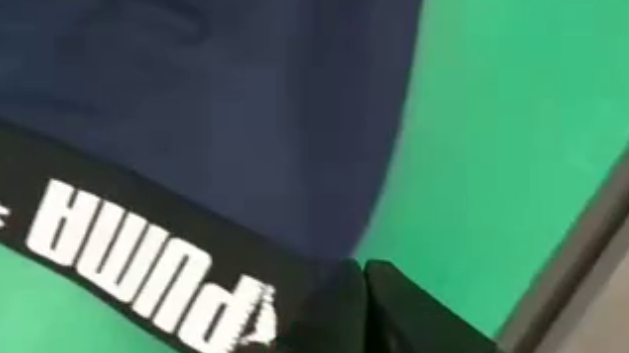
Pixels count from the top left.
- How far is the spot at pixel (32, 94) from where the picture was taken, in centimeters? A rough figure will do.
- 20 centimeters.
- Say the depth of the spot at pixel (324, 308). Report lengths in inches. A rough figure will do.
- 3 inches.
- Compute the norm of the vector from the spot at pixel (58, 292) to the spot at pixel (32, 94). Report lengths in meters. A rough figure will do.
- 0.06 meters.
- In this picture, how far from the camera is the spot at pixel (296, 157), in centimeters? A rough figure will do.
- 21 centimeters.
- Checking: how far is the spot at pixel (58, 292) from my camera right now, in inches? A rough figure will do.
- 8 inches.
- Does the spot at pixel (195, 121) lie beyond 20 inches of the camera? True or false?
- False.
